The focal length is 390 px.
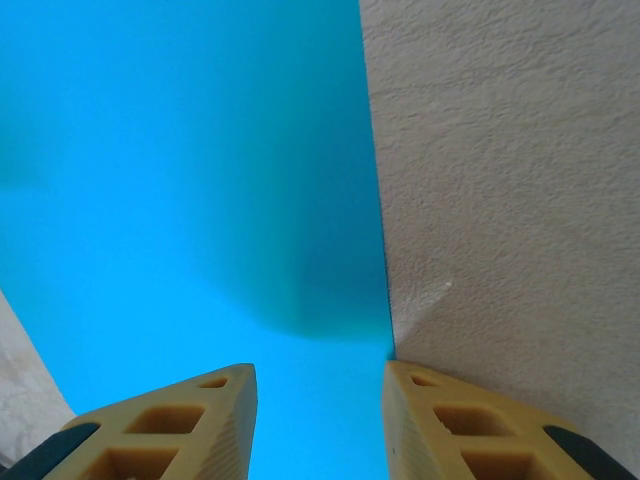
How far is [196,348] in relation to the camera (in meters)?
0.126

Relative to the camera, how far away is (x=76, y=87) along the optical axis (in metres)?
0.097

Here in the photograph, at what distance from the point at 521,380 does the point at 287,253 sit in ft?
0.178

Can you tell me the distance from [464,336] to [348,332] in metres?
0.026

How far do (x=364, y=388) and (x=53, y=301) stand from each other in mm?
139

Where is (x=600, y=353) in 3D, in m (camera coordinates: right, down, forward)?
(0.049, 0.020, 0.067)

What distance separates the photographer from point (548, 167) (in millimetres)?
58

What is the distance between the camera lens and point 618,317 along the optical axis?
0.063m

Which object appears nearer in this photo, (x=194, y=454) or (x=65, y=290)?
(x=194, y=454)

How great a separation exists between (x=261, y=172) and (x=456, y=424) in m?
0.062

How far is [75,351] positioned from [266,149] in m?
0.156

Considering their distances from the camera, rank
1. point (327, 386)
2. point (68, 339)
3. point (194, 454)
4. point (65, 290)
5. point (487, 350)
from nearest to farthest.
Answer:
point (194, 454) < point (487, 350) < point (327, 386) < point (65, 290) < point (68, 339)

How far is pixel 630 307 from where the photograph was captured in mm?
61

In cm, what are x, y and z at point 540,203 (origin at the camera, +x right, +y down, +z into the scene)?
(3.5, -0.5, 6.1)

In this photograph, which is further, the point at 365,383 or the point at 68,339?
the point at 68,339

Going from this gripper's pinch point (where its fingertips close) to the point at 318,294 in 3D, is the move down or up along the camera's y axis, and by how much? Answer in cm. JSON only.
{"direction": "up", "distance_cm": 2.1}

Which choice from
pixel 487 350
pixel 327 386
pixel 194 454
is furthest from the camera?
pixel 327 386

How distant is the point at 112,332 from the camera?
0.494ft

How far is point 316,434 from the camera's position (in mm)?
117

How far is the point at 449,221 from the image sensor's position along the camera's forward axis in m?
0.069

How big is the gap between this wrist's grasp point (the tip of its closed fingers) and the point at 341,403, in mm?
16

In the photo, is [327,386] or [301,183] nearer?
[301,183]

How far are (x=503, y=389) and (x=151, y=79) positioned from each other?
9.8 centimetres

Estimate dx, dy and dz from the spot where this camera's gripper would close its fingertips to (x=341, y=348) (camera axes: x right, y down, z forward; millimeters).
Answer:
(5, -7, 2)

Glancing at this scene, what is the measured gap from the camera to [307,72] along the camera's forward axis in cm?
6.8

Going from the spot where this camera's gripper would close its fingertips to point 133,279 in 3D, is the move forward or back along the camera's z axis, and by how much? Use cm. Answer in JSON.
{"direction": "forward", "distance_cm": 3.2}

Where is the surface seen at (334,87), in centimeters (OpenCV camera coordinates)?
(0.3, -2.6, 6.7)
